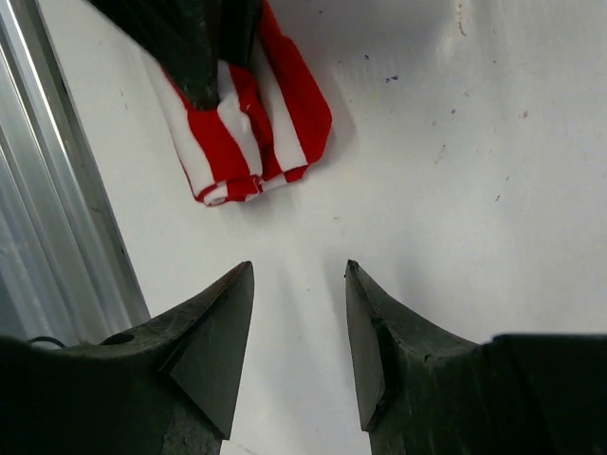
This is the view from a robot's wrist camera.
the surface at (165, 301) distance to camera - 9.4in.
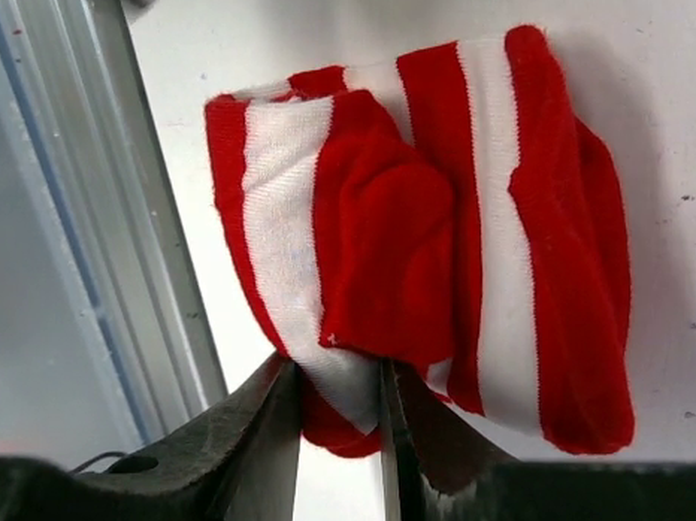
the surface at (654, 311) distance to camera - 4.3in.
